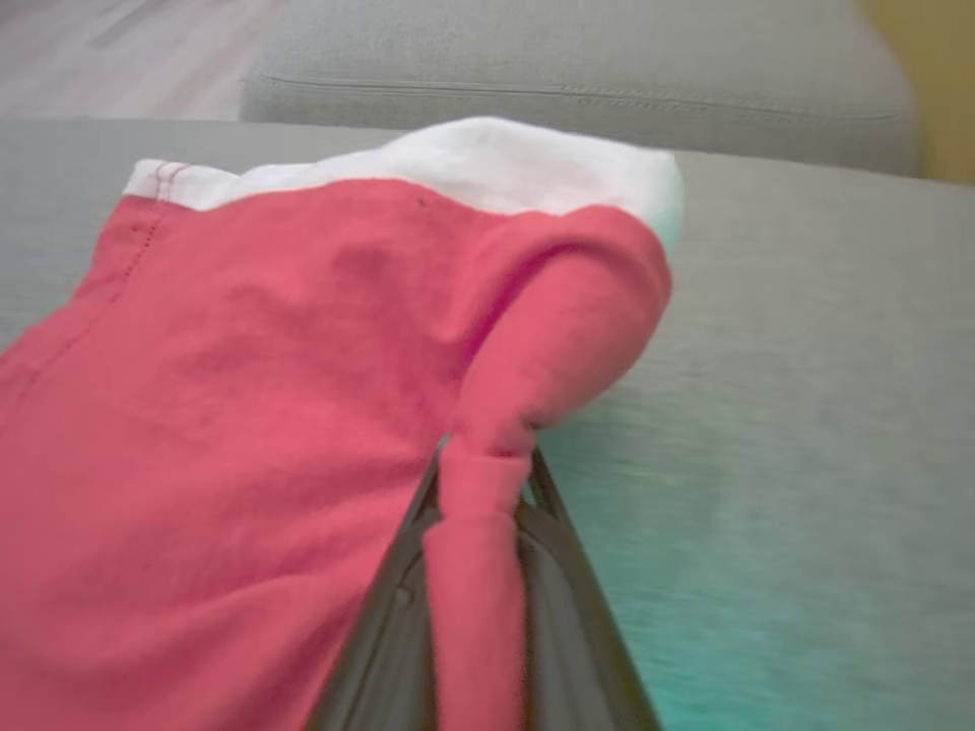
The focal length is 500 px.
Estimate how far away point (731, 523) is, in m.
0.12
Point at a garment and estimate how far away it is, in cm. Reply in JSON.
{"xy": [111, 546], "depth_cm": 9.2}
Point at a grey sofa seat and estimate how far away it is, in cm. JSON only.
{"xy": [766, 79], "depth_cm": 35.7}
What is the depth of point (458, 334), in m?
0.10
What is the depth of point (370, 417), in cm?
10.9
